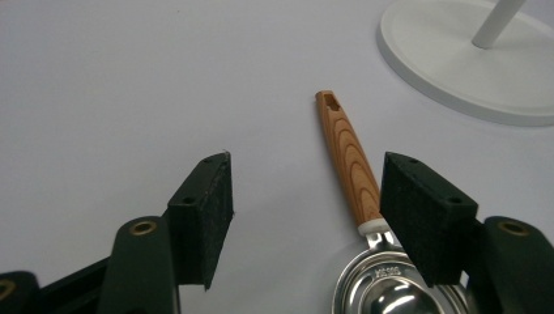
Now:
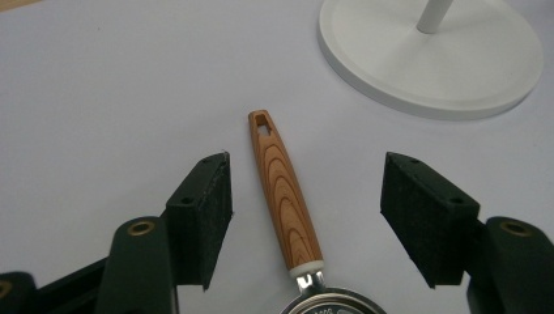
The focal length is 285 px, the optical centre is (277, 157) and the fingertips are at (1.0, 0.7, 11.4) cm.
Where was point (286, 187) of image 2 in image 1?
[356, 153]
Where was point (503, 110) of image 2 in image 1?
out of view
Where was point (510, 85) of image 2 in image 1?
out of view
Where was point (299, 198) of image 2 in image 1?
[368, 164]
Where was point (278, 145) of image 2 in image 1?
[346, 120]
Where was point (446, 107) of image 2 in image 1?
[503, 110]
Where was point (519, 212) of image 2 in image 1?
out of view
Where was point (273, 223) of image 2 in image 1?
[341, 186]
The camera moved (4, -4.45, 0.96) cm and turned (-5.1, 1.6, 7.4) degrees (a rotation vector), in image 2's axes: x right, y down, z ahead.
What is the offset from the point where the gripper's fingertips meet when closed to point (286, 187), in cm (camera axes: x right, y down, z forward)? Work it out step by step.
Match in image 1: (356, 153)
Lens distortion: small
Without the rotation = (356, 153) rotated by (5.1, -1.6, -7.4) degrees = (345, 118)
Disparity in y = 118 - 187 = -69 px
Pixels from centre = 118 - 157 = -39 px
Depth = (focal length · move down - pixels from centre · move ahead) / disparity = (285 · (-4.45) - (-39) · 0.96) / (-69) = (-1268.25 - (-37.44)) / (-69) = -1230.81 / (-69) = 17.8 cm
Right of the camera = (x - centre x) · depth / focal length = (286 - 277) · 17.8 / 285 = 0.6 cm
Down from the camera = (y - centre y) · depth / focal length = (187 - 157) · 17.8 / 285 = 1.9 cm
Offset = (right, down, depth) - fingertips = (0.6, 1.9, 17.8) - (1.0, 0.7, 11.4) = (-0.4, 1.2, 6.4) cm
Would the fingertips close on that exact spot? no
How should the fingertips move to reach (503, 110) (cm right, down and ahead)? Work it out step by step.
Match in image 1: out of view, so can't triangulate
Depth ≈ 23.4 cm
Right of the camera ≈ 18.8 cm
Down from the camera ≈ -3.9 cm
Offset = (right, down, depth) - fingertips = (18.8, -3.9, 23.4) - (1.0, 0.7, 11.4) = (17.8, -4.6, 12.0) cm
Would the fingertips close on that exact spot? no
